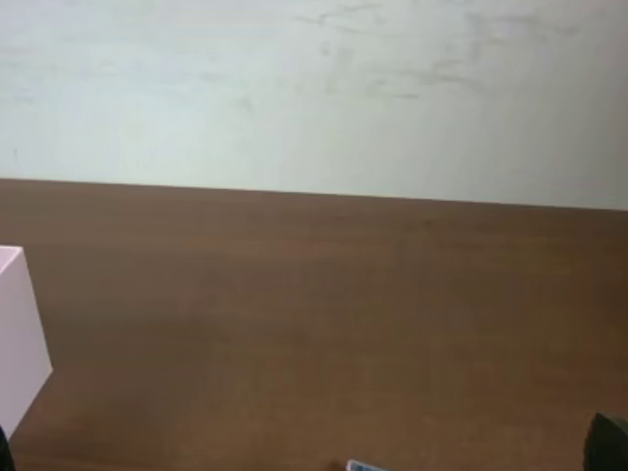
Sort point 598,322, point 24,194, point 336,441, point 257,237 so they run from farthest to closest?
point 24,194 → point 257,237 → point 598,322 → point 336,441

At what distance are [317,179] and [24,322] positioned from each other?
1.269ft

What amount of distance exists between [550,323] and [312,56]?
0.35 meters

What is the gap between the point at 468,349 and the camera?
40.0 centimetres

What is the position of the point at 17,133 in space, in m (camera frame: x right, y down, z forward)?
(-0.340, -0.117, 0.614)

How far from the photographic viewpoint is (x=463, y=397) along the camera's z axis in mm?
357

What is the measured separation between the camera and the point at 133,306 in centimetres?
41.9

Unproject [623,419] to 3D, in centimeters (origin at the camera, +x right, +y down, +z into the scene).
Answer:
(19.1, 11.4, 34.8)

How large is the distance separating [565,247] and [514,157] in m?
0.12

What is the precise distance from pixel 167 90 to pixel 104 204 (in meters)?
0.14

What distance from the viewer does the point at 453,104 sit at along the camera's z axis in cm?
60.3

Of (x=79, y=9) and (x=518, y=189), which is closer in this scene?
(x=79, y=9)

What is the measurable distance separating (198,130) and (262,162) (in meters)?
0.08

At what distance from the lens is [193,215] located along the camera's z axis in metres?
0.57

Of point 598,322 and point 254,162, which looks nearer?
point 598,322

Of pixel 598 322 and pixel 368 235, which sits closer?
pixel 598 322

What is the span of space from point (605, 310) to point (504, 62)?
0.894ft

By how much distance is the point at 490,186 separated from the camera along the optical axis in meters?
0.64

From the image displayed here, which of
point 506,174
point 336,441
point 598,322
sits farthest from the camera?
point 506,174

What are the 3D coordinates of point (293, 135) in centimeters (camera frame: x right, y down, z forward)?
(-2.4, -11.1, 61.8)

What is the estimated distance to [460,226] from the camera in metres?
0.58

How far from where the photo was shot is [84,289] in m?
0.44

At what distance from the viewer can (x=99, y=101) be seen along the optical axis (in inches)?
23.58
